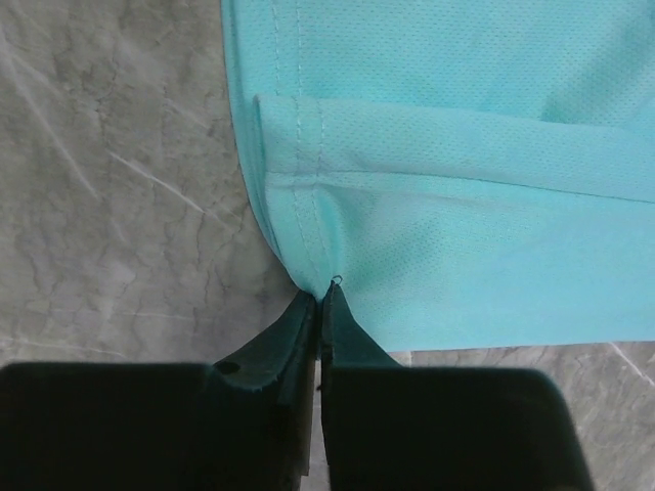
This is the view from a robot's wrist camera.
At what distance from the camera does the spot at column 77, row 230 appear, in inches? approx. 4.9 inches
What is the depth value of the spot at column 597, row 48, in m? approx. 0.130 metres
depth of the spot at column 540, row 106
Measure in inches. approx. 5.3 inches
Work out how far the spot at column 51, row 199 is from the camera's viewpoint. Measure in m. approx. 0.120 metres
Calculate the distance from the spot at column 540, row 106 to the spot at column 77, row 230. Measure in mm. approx. 156 millimetres
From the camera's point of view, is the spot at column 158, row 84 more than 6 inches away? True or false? false
